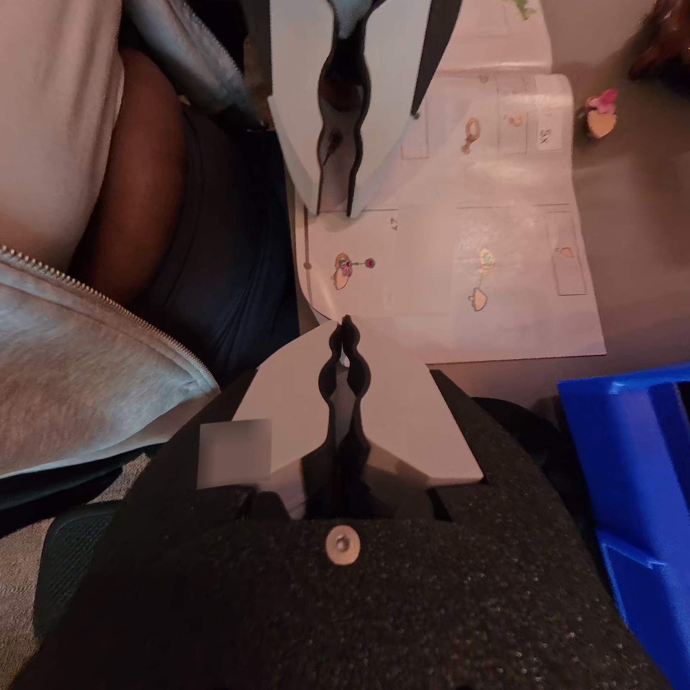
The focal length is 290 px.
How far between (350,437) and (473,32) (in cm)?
28.5

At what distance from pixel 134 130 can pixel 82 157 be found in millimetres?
57

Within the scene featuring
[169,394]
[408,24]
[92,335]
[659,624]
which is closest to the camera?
[659,624]

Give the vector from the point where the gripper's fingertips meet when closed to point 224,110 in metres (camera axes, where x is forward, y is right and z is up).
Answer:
(0.129, -0.111, 0.210)

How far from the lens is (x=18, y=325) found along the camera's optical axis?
0.397ft

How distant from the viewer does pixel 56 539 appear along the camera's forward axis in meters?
0.206

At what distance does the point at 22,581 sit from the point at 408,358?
1.234 metres

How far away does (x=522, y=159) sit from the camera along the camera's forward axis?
0.611 feet

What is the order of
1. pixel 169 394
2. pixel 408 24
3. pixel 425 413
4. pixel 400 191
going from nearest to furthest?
pixel 425 413 → pixel 408 24 → pixel 400 191 → pixel 169 394

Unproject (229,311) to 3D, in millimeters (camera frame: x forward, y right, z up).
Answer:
(252, -100, 29)

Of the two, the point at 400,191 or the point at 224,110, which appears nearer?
the point at 400,191

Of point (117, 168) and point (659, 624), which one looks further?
point (117, 168)

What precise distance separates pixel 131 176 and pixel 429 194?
18.1 centimetres

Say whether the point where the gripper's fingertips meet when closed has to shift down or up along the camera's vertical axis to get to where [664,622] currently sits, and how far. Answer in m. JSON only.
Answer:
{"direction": "down", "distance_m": 0.106}

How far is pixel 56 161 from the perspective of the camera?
12.6 cm

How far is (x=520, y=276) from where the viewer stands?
173 millimetres

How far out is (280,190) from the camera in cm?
29.3

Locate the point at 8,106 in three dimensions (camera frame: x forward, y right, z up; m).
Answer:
(0.110, -0.128, 0.091)

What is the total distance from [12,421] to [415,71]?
25.6 cm

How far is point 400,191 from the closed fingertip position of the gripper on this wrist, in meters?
0.101

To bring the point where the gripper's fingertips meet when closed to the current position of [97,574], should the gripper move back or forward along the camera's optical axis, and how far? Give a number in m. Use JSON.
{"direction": "back", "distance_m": 0.094}

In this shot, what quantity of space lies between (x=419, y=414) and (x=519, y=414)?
0.097m

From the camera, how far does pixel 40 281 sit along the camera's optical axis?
119mm

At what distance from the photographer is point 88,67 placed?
5.56 inches

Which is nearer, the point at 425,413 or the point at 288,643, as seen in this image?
the point at 288,643

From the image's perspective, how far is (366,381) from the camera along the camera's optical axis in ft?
0.297

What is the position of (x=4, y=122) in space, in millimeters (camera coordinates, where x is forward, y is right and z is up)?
(109, -129, 84)
